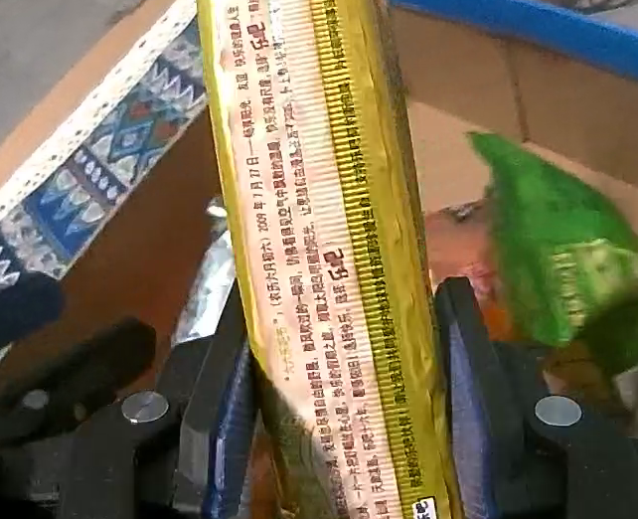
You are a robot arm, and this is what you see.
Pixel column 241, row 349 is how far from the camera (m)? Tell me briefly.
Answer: The z-distance from the camera to pixel column 241, row 349 is 0.098 m.
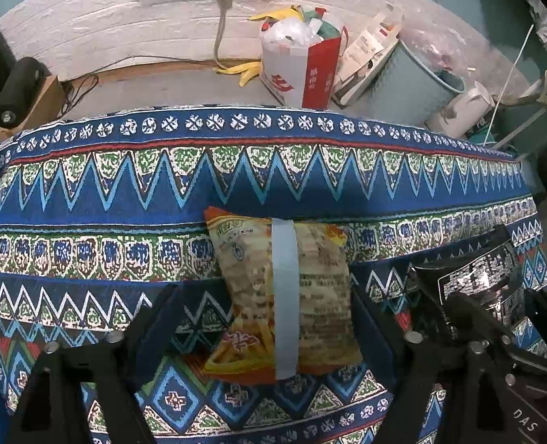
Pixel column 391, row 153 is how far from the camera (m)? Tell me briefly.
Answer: The z-distance from the camera to pixel column 391, row 153 is 0.161 m.
